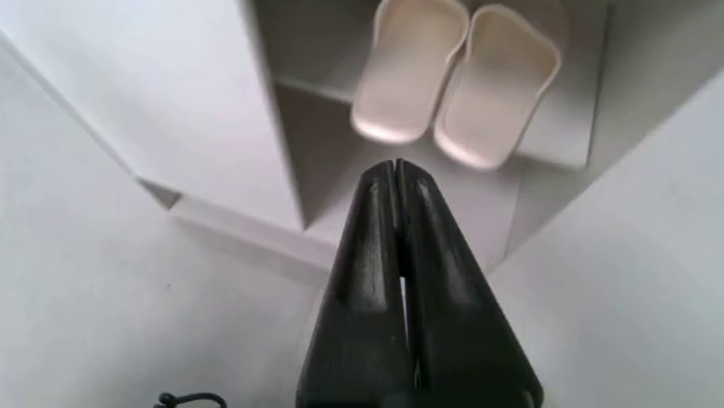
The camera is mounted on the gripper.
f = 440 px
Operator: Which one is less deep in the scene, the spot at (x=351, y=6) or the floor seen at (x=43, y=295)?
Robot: spot at (x=351, y=6)
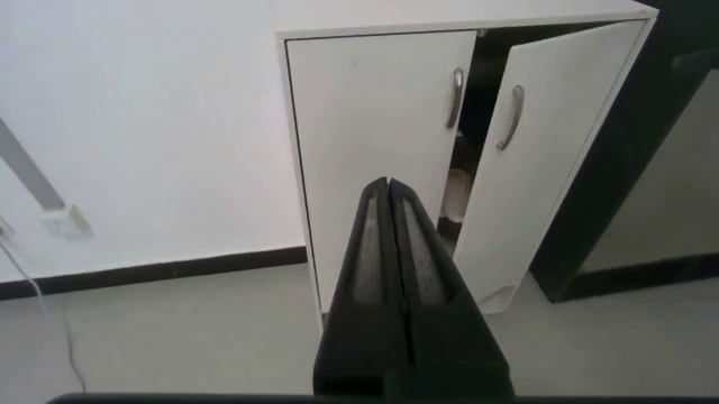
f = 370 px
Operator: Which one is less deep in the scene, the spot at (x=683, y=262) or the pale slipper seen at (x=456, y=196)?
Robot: pale slipper seen at (x=456, y=196)
